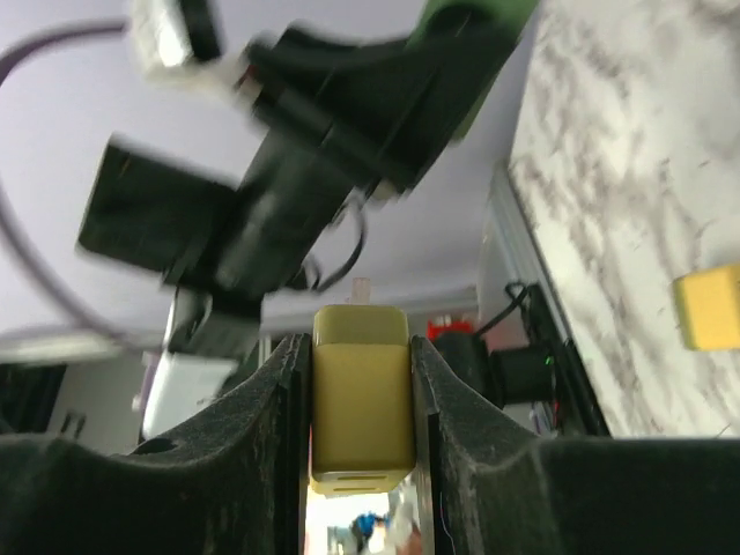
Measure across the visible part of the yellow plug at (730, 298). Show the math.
True size: about 3.8 cm
Opposite edges: (725, 266), (738, 347)
Size in pixels = sqrt((738 - 725)^2 + (347 - 266)^2) = 82 px
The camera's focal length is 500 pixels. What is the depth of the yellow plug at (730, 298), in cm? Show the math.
Distance = focal length * true size / size in pixels = 500 * 3.8 / 82 = 23.2 cm
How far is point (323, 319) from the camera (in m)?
0.134
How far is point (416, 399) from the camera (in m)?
0.105
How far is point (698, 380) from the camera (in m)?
0.304
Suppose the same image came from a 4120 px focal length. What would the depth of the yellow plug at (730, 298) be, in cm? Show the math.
Distance = focal length * true size / size in pixels = 4120 * 3.8 / 82 = 190.9 cm
